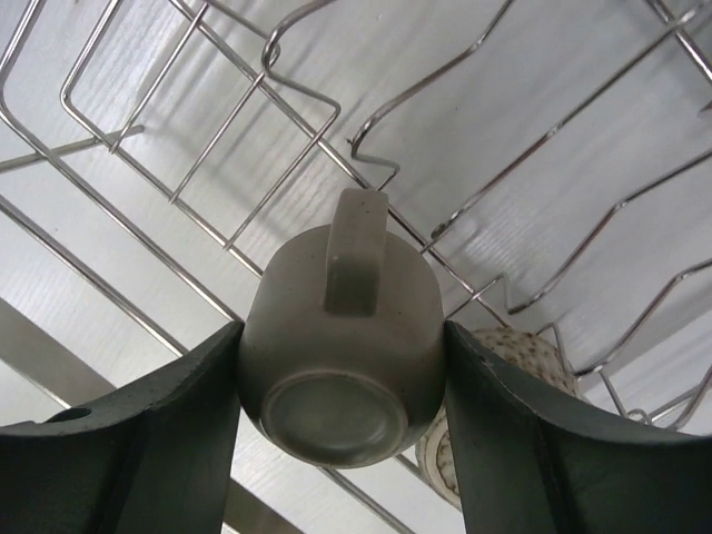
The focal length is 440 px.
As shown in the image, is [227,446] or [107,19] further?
[107,19]

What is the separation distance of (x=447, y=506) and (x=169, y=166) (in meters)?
0.249

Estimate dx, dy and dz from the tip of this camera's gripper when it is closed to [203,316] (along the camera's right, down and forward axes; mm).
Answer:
(-78, 4, 84)

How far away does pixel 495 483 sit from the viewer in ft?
0.291

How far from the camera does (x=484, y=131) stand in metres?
0.181

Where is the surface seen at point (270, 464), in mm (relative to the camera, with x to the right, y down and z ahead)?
(-53, 120, 269)

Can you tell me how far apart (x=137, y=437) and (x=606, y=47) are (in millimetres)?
195

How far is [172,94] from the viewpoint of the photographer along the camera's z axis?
19.1 cm

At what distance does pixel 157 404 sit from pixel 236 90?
0.149 meters

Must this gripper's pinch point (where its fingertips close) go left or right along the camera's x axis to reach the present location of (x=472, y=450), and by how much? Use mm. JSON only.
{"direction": "right", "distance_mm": 32}

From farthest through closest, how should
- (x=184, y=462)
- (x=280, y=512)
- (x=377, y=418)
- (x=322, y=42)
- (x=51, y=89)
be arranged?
(x=280, y=512) → (x=51, y=89) → (x=322, y=42) → (x=377, y=418) → (x=184, y=462)

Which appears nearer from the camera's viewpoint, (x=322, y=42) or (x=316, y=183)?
(x=322, y=42)

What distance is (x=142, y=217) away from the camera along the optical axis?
216 mm

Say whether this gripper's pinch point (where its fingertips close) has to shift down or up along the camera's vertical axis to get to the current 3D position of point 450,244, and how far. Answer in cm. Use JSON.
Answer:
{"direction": "up", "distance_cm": 3.2}

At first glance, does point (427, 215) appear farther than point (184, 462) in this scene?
Yes

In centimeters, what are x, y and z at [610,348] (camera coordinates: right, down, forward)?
(12.5, 3.8, 21.2)

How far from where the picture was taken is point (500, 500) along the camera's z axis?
8.6cm

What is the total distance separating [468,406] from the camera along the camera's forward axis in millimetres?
108

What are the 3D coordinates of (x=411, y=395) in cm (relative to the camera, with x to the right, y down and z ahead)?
(1.4, 3.2, 11.1)

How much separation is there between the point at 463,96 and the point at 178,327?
185 millimetres

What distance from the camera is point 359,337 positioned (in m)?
0.107

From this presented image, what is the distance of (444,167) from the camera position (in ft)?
0.618

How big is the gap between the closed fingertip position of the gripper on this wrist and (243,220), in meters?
0.091

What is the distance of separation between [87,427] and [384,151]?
0.155m

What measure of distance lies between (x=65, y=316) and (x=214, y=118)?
0.486ft

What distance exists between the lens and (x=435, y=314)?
12.8 cm

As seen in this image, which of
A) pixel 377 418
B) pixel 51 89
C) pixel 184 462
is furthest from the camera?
pixel 51 89
